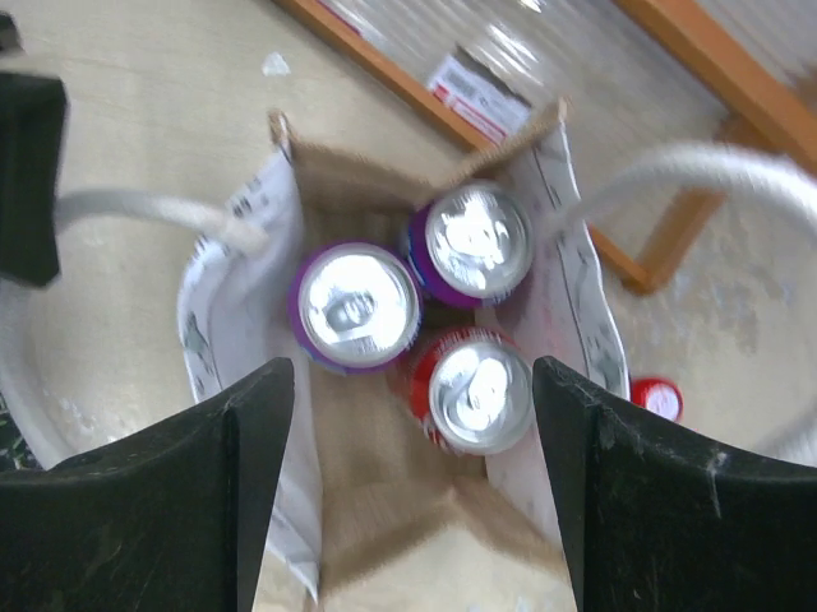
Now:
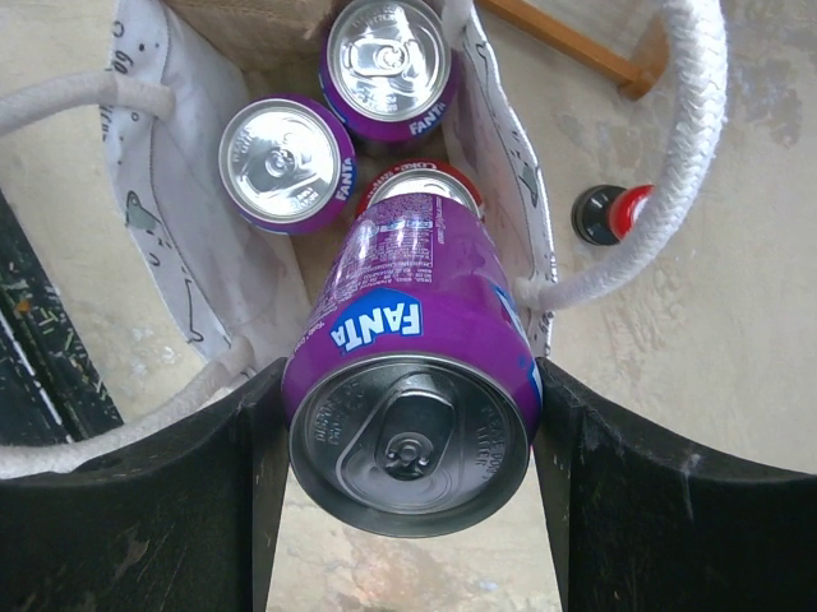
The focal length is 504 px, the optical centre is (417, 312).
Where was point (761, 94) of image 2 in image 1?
[730, 310]
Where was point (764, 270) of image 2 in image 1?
hidden
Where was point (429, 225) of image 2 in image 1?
hidden
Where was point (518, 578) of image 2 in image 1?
out of view
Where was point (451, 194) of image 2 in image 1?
[514, 369]
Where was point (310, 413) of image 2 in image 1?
moved
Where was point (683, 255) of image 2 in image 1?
hidden
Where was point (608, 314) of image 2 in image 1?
hidden
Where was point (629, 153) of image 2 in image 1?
[627, 339]
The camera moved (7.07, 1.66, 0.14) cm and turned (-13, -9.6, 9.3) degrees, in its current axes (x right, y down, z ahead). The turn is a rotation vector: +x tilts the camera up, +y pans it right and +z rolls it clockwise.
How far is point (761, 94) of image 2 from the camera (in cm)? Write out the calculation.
Match in image 1: (730, 310)
Lens distortion: small
Corrected for the turn = (730, 310) rotated by (13, 9.6, -9.3) degrees = (864, 117)
Parallax in x = 864 − 761 = 103 px
Pixels from centre = 864 − 417 = 447 px
Depth = (focal length × move right − pixels from centre × move ahead) / parallax = (504 × 7.07 − 447 × 0.14) / 103 = (3563.28 − 62.58) / 103 = 3500.7 / 103 = 34.0 cm
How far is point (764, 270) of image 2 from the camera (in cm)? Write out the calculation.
Match in image 1: hidden, so can't triangulate
Depth by eye ≈ 36.5 cm
